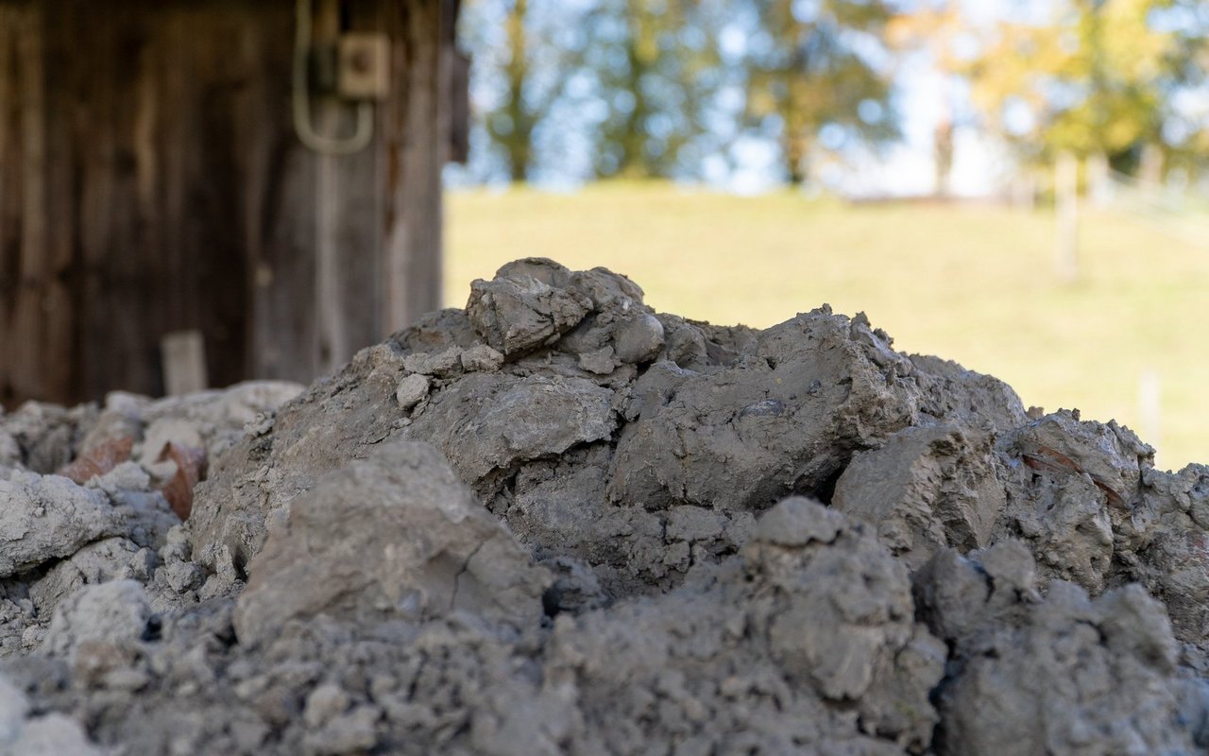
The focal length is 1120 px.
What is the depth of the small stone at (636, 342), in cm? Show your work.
Edge pixels: (613, 339), (664, 339)
True span ≈ 10.2 cm
Span in pixels = 664 - 613 = 51 px
Depth = focal length × true span / span in pixels = 1120 × 10.2 / 51 = 224.0 cm
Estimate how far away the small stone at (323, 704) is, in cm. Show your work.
Edge pixels: (303, 719), (347, 693)
True span ≈ 6.4 cm
Span in pixels = √((347 - 303)² + (719 - 693)²) = 51 px
Depth = focal length × true span / span in pixels = 1120 × 6.4 / 51 = 140.5 cm
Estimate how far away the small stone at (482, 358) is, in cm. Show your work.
Edge pixels: (460, 358), (504, 358)
True span ≈ 8.7 cm
Span in pixels = 504 - 460 = 44 px
Depth = focal length × true span / span in pixels = 1120 × 8.7 / 44 = 221.5 cm
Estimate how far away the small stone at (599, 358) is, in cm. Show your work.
Edge pixels: (578, 361), (620, 361)
True span ≈ 8.2 cm
Span in pixels = 620 - 578 = 42 px
Depth = focal length × true span / span in pixels = 1120 × 8.2 / 42 = 218.7 cm
